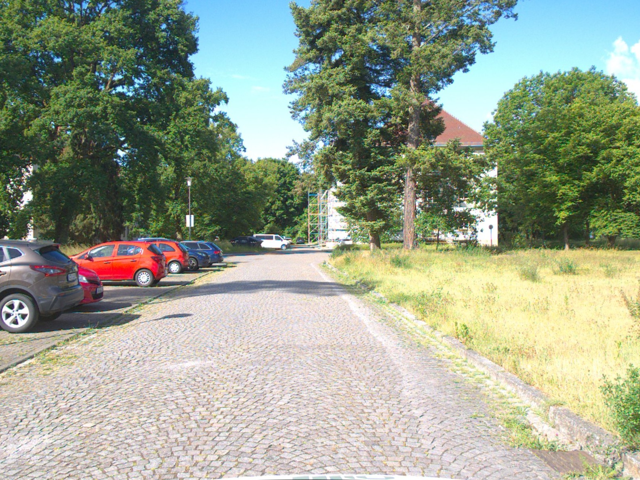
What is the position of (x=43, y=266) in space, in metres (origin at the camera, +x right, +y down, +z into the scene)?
(-4.95, 0.45, 11.50)

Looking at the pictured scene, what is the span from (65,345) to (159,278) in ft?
38.3

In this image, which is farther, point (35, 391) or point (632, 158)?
point (632, 158)

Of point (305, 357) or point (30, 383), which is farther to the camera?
point (305, 357)

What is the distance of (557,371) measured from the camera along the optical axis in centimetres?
686

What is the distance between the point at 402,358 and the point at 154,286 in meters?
15.2

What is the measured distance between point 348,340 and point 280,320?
242 centimetres

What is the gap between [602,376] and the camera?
21.6ft

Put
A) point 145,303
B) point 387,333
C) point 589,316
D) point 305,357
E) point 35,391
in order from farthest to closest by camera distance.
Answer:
point 145,303, point 589,316, point 387,333, point 305,357, point 35,391

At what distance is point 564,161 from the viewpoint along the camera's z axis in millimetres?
47492

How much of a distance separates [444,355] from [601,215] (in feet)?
142

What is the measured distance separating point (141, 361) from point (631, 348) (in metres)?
6.20

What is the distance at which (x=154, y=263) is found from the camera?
21.8 meters

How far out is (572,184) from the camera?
4870cm

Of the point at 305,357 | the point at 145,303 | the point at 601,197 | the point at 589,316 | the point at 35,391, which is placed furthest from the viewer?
the point at 601,197

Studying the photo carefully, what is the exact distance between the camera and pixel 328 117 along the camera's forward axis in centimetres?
4074

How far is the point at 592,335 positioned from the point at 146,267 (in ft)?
50.8

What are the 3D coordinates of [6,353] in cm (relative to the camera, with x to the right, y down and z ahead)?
(-469, 162, 959)

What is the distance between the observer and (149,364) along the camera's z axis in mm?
8325

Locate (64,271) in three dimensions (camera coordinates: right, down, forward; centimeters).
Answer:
(-467, 54, 1176)

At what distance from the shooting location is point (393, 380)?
23.8 feet

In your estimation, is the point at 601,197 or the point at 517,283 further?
the point at 601,197

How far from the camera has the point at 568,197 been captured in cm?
4793
